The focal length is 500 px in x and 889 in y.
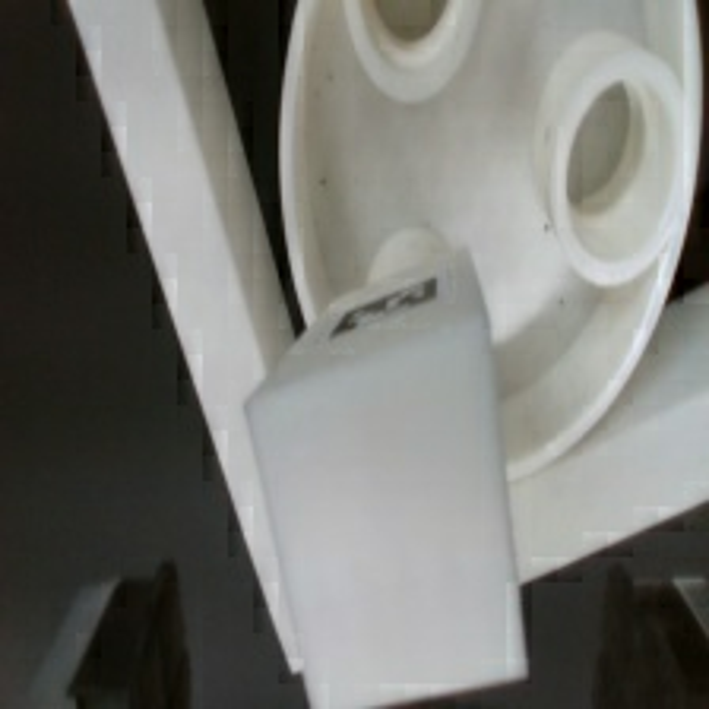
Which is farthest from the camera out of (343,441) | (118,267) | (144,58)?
(118,267)

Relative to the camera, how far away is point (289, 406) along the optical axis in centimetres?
7.2

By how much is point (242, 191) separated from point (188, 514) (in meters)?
0.081

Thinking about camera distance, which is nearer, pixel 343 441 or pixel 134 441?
pixel 343 441

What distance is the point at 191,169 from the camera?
128 millimetres

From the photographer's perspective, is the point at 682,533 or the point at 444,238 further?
the point at 682,533

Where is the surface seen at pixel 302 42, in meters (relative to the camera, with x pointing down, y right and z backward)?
(-0.041, -0.014, -0.119)

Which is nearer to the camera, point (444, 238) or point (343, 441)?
point (343, 441)

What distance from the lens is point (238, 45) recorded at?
0.490 ft

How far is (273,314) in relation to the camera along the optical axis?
0.503 feet

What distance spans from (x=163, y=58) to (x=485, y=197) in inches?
3.54

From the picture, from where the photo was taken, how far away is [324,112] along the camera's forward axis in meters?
0.143

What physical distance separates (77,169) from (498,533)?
14.9 cm

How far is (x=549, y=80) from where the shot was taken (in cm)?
13.8

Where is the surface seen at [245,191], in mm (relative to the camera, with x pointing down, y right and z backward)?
(-27, -34, -151)

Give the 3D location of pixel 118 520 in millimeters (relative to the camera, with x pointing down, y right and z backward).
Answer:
(37, -93, -194)

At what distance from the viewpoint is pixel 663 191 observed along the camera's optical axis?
124 millimetres

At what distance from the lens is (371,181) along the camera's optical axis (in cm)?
14.6

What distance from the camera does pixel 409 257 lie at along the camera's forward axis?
0.148 meters

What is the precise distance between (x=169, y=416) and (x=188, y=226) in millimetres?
64

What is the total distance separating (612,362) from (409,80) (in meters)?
0.070

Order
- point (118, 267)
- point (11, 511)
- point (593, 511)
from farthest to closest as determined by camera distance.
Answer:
point (11, 511) > point (118, 267) > point (593, 511)

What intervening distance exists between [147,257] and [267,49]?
0.189ft
